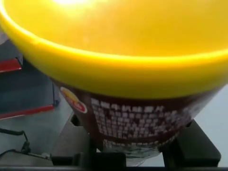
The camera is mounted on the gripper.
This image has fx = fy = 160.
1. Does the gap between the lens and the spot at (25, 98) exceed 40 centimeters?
Yes.
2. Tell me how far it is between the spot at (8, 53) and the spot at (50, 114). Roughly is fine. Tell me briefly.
The spot at (8, 53) and the spot at (50, 114) are 49 centimeters apart.
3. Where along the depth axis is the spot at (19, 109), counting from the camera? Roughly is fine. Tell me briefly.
The spot at (19, 109) has a depth from the camera of 87 centimeters.
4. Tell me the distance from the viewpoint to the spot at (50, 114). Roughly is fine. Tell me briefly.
The estimated depth of the spot at (50, 114) from the camera is 94 centimeters.
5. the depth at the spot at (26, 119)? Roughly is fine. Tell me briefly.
The spot at (26, 119) has a depth from the camera of 91 centimeters.
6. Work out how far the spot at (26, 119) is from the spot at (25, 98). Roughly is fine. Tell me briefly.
Going straight from the spot at (26, 119) to the spot at (25, 98) covers 13 centimeters.
